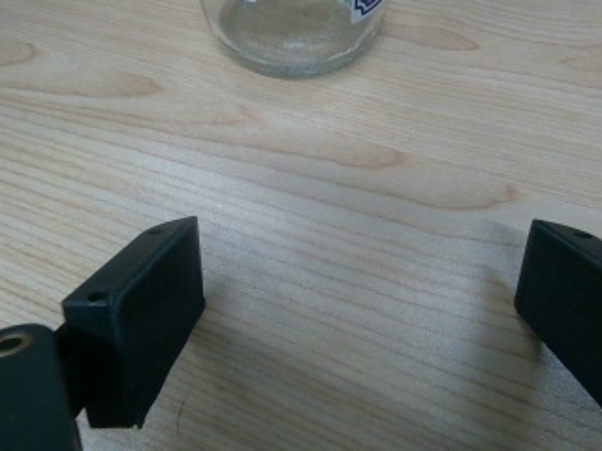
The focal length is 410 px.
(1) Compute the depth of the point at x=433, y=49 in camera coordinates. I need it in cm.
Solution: About 14.3cm.
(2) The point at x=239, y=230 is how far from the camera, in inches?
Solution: Maybe 4.5in.
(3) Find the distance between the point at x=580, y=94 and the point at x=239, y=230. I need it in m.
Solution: I'd say 0.119m.
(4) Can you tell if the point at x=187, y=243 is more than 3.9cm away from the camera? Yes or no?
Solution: yes
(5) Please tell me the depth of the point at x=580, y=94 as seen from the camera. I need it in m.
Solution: The camera is 0.130m from the point at x=580, y=94.
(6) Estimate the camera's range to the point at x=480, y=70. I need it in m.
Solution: 0.137m from the camera.
